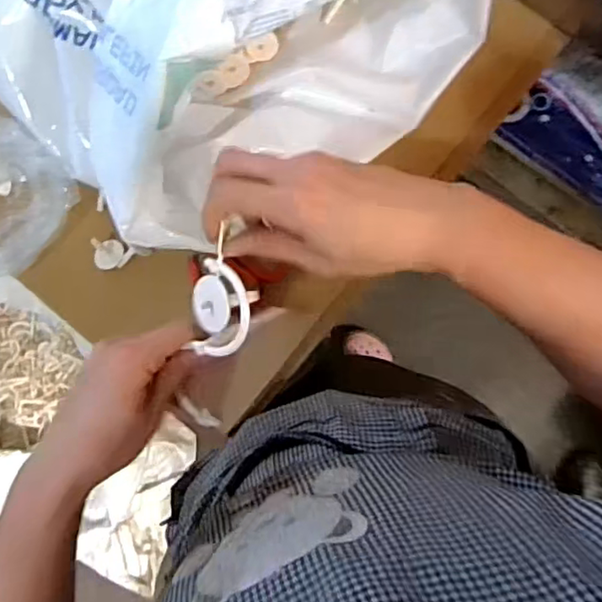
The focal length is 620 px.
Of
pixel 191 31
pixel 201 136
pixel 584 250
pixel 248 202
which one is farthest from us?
pixel 201 136

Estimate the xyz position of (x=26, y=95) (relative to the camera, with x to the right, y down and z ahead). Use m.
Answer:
(-0.282, -0.212, 0.597)

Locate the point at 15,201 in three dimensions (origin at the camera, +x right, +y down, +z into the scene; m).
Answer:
(-0.314, -0.109, 0.640)

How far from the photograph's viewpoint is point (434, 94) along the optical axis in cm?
64.2

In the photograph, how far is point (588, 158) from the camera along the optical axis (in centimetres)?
116.5

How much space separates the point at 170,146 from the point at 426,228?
0.365 m

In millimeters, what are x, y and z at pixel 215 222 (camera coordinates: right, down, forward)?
(-50, -46, 354)

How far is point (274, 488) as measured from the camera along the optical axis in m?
0.401

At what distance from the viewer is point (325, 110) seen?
647mm

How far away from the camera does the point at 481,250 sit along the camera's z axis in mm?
356

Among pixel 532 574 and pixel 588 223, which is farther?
pixel 588 223

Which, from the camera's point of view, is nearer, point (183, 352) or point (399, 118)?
point (183, 352)

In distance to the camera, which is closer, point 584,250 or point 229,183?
point 229,183

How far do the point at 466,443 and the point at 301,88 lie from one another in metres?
0.389

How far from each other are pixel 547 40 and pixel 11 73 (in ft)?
1.822

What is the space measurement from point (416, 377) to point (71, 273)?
0.467m

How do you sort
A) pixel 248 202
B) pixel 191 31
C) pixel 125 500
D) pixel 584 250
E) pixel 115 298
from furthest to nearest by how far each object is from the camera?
pixel 125 500 → pixel 115 298 → pixel 191 31 → pixel 584 250 → pixel 248 202

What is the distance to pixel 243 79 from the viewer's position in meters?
0.651

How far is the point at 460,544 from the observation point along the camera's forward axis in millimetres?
305

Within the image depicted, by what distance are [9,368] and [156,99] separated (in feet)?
3.518

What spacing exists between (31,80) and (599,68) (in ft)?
3.153

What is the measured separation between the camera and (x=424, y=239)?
34.3 cm

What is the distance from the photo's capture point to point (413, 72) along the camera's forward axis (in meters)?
0.638
